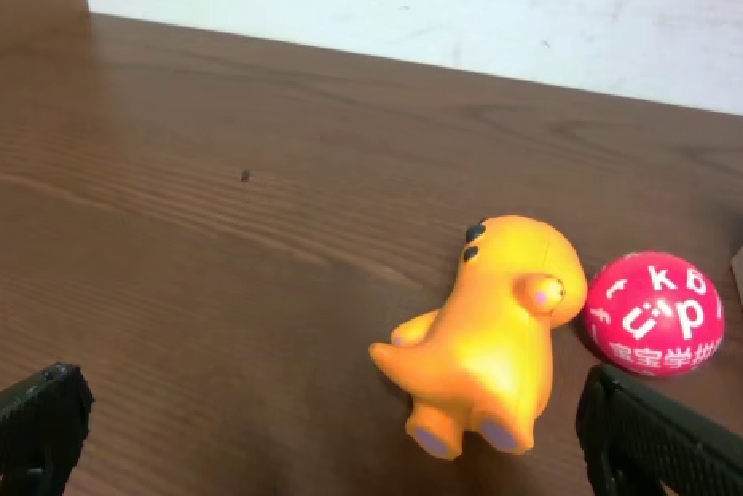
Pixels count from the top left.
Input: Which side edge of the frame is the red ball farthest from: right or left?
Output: left
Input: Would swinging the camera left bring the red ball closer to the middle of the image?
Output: no
